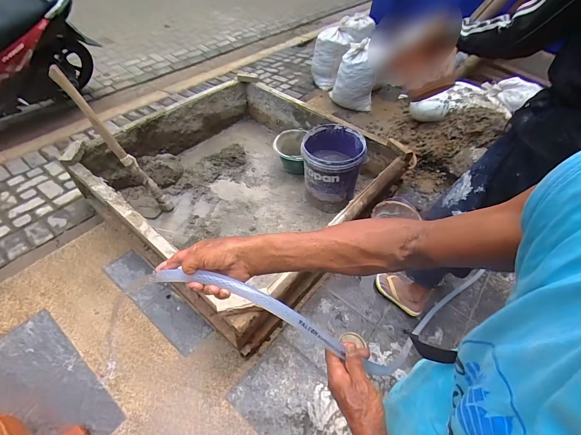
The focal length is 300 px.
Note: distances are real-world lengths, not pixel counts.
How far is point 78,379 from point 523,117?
1.63 m

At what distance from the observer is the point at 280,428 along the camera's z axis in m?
1.05

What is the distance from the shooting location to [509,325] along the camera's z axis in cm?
24.3

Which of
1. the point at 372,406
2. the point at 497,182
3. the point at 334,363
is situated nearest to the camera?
the point at 372,406

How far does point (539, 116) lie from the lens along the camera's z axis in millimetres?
739

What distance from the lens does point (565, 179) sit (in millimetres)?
221

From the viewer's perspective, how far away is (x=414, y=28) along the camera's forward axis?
2.35 meters

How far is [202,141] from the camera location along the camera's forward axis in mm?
2005

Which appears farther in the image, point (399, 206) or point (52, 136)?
point (52, 136)

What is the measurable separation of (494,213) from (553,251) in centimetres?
9.4

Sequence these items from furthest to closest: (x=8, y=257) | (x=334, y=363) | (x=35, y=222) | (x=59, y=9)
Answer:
(x=59, y=9) > (x=35, y=222) > (x=8, y=257) > (x=334, y=363)

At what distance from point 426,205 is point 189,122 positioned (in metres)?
1.49

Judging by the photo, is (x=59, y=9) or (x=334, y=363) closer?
(x=334, y=363)

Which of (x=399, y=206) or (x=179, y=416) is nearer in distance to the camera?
(x=179, y=416)

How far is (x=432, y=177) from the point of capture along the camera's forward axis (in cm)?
186.6

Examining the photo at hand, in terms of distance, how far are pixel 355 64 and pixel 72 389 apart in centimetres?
236.1

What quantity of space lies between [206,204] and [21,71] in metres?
1.53

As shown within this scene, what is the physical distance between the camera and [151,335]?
1226mm

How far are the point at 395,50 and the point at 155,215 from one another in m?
2.15

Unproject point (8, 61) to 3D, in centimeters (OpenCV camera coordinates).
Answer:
(-170.4, -94.3, 184.2)

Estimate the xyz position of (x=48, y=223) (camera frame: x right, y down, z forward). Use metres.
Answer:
(-1.239, 0.029, 1.558)

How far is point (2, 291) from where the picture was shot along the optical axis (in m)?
1.29

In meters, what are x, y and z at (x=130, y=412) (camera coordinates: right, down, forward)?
(-0.553, 0.675, 1.051)
